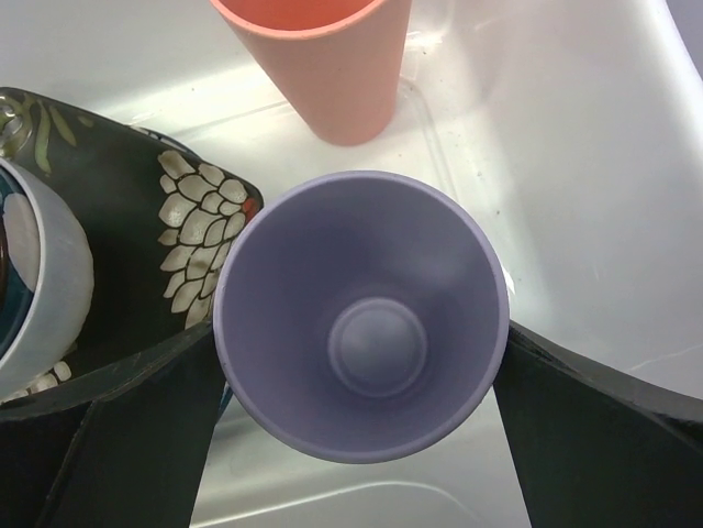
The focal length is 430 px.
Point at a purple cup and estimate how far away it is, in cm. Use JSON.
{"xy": [363, 318], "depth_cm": 19.3}
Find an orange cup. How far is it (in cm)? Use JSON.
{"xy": [331, 54], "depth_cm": 16.9}
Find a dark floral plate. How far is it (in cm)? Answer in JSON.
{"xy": [162, 215], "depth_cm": 23.1}
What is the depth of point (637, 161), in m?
0.151
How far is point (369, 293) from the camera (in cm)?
19.0
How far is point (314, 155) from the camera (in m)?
0.283
